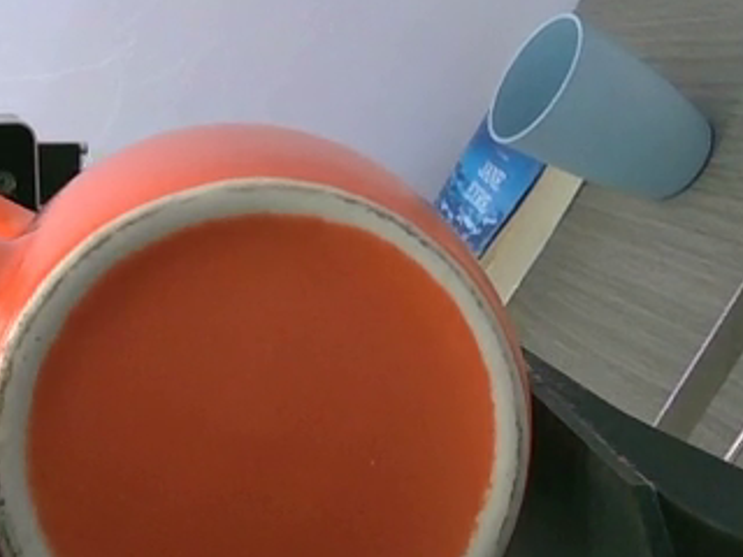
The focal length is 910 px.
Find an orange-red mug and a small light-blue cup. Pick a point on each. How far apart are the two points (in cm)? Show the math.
Orange-red mug: at (247, 411), depth ~ 9.5 cm
Small light-blue cup: at (583, 105), depth ~ 46.4 cm
Offset across the image ~ 19.0 cm
Depth offset = 46.4 - 9.5 = 36.9 cm
Straight-line distance = sqrt(offset across the image**2 + depth offset**2) = sqrt(19.0**2 + 36.9**2) = 41.5 cm
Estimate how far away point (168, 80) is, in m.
0.710
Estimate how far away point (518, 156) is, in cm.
63.5
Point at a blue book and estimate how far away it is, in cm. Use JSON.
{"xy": [491, 179], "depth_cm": 66.0}
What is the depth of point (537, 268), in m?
0.611
